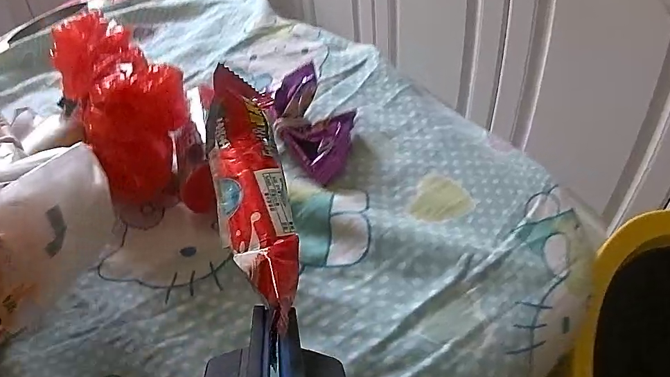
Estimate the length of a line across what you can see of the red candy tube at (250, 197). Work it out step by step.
Actual span ≈ 2.2 cm
Opposite edges: (218, 204), (286, 190)
Span in the image = √((286 - 218)² + (204 - 190)²) = 69 px
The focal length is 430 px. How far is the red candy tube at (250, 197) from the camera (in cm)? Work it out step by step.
Depth = focal length × actual span / span in the image = 430 × 2.2 / 69 = 13.7 cm
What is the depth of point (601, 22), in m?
0.43
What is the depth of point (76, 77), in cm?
22.2
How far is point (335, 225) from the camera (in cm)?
19.1
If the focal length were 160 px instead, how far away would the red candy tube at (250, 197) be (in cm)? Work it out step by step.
Depth = focal length × actual span / span in the image = 160 × 2.2 / 69 = 5.1 cm
